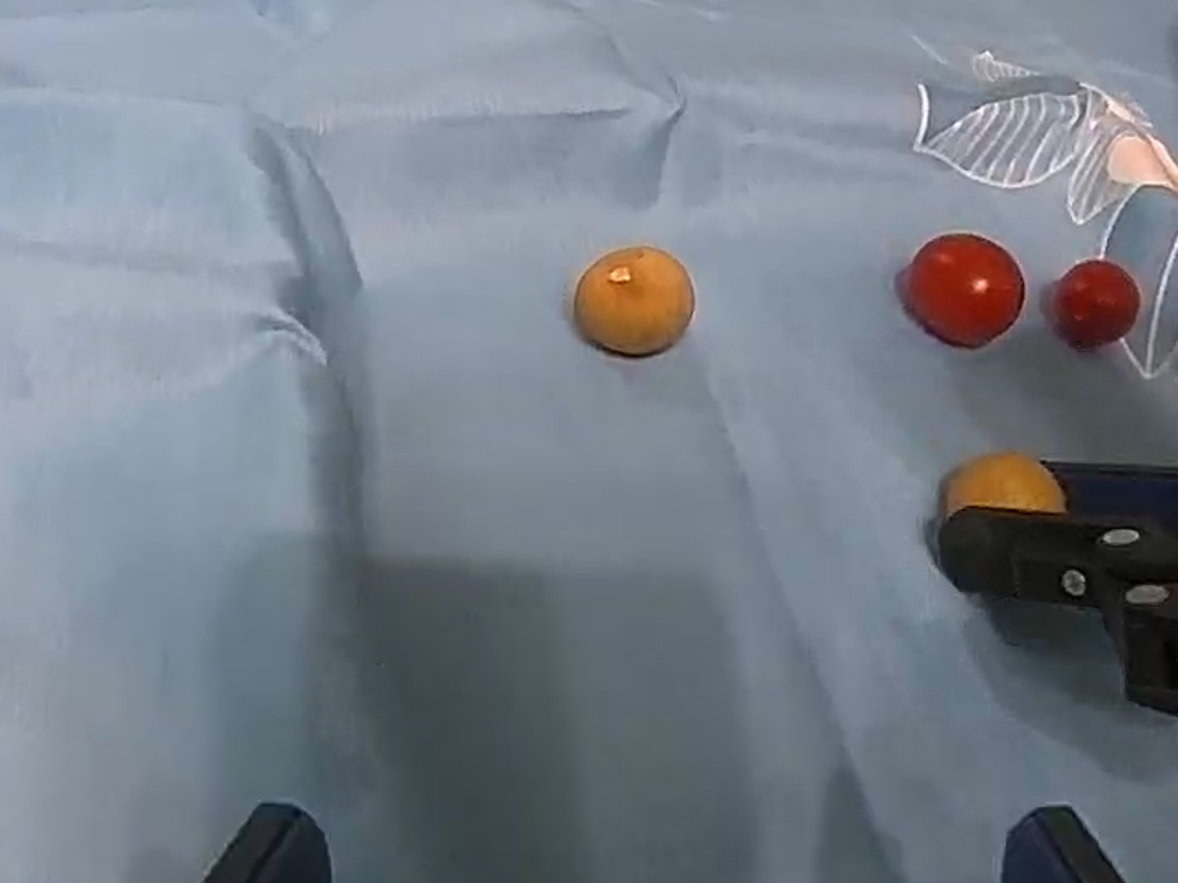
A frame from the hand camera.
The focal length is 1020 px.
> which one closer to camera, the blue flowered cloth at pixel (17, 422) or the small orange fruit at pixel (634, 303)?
The blue flowered cloth.
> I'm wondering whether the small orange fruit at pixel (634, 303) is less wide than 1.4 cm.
No.
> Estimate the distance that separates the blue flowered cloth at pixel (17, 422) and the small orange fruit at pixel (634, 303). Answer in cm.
13.6 cm.
